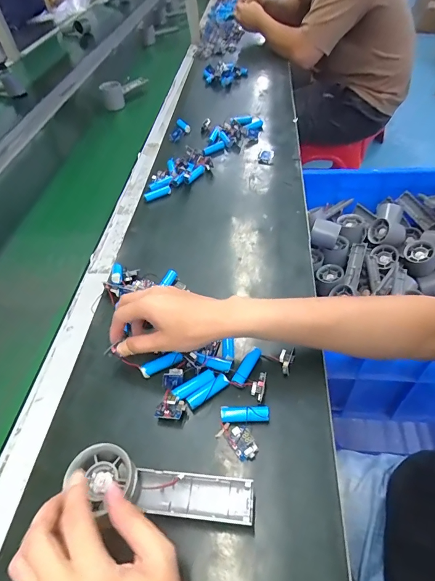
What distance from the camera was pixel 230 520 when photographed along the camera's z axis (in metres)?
0.299

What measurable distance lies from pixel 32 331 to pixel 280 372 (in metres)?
0.329

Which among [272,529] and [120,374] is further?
[120,374]

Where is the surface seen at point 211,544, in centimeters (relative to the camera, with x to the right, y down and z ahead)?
(-0.5, 22.7, 32.2)

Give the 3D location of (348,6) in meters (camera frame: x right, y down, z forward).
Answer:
(0.329, -0.714, 0.904)

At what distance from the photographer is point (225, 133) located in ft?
2.518

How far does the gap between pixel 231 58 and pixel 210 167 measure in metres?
0.635

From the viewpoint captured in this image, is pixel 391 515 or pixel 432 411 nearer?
pixel 391 515

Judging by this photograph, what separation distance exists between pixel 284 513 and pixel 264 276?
0.292 meters

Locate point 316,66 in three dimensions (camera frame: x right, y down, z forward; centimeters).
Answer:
(29.2, -66.0, 106.2)

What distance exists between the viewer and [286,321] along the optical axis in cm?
37.4

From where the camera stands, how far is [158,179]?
67.5 cm

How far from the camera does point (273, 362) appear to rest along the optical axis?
0.422m

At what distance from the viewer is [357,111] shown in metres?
1.129

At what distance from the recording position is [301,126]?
1.168 metres

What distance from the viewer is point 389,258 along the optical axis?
75.6cm

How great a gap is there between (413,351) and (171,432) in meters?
0.268

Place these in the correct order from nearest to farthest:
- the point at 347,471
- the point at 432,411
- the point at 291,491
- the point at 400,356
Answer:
the point at 291,491 < the point at 400,356 < the point at 347,471 < the point at 432,411

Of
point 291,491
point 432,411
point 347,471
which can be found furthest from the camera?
point 432,411

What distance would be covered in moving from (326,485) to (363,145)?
49.42 inches

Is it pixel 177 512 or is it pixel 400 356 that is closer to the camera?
pixel 177 512

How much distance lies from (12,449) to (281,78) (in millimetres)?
1006

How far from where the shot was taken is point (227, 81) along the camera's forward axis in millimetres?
955
